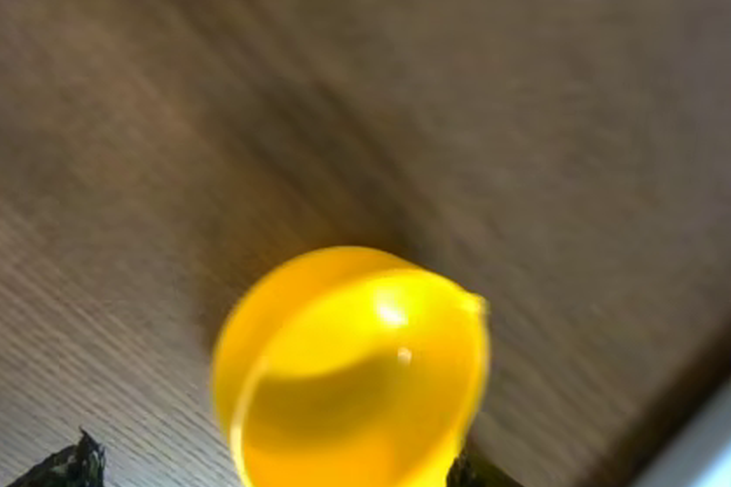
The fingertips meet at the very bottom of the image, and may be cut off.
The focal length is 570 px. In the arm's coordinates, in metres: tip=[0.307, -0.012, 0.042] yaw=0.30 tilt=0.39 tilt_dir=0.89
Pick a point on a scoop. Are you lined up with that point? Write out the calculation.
Scoop: pixel (349, 356)
Where the gripper would land: (236, 406)
Gap right in the image ≈ 0.038 m
Gap up in the image ≈ -0.002 m
Image right, in the arm's axes = (cos(yaw), sin(yaw)) = (cos(0.30), sin(0.30)) = (0.955, 0.296)
Image up, in the arm's axes = (-sin(yaw), cos(yaw)) = (-0.296, 0.955)
Move = gap right × image right + gap up × image up = 0.038 × (0.955, 0.296) + (-0.002) × (-0.296, 0.955) = (0.037, 0.009) m
Goal = tip + move = (0.307, -0.012) + (0.037, 0.009) = (0.344, -0.003) m
Length of the move = √(0.037² + 0.009²) = 0.038 m
Lined up (within 0.02 m)? 0.038 ≥ 0.02, so no
